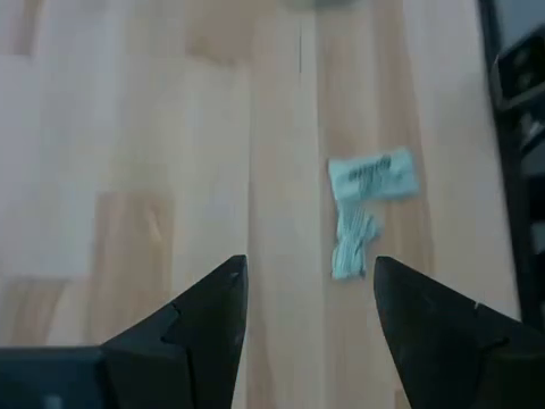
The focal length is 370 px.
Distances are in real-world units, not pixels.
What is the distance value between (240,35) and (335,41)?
68 millimetres

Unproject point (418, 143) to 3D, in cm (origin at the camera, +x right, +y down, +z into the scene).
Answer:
(10.3, -4.3, 25.7)

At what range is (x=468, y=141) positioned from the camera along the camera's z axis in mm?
266

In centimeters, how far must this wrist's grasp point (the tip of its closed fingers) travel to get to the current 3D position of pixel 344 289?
12.4

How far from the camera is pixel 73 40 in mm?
227

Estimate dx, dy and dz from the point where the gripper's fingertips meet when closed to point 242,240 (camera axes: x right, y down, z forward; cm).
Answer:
(-3.0, 0.1, 11.0)

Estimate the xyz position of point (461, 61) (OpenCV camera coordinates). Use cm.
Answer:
(14.6, -11.0, 28.1)

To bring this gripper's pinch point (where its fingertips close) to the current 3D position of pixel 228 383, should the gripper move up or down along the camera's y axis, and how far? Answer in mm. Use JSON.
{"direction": "down", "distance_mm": 20}

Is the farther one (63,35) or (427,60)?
(427,60)

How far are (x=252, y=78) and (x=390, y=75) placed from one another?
3.99 inches

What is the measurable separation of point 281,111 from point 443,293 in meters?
0.185

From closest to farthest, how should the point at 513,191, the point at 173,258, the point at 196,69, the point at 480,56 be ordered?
1. the point at 173,258
2. the point at 196,69
3. the point at 513,191
4. the point at 480,56

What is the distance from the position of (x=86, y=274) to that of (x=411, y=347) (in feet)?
0.581

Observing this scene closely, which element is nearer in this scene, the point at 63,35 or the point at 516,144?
the point at 63,35

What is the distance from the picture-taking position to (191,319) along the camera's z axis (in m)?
0.067

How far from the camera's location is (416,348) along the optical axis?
8.0 cm

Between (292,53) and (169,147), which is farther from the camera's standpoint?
(292,53)

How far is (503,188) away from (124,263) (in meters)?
0.261

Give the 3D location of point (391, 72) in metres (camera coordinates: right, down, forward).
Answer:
(0.086, -0.096, 0.266)

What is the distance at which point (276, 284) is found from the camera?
0.218m

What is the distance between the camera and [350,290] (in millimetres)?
225

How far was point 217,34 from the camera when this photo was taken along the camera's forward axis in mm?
246

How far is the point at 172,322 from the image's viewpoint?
0.218 feet

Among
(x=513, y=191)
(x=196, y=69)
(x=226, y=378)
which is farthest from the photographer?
(x=513, y=191)

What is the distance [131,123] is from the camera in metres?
0.222

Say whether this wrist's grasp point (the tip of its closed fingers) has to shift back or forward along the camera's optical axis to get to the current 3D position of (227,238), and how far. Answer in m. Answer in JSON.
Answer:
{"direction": "forward", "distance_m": 0.109}

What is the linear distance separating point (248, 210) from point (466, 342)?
17.0 centimetres
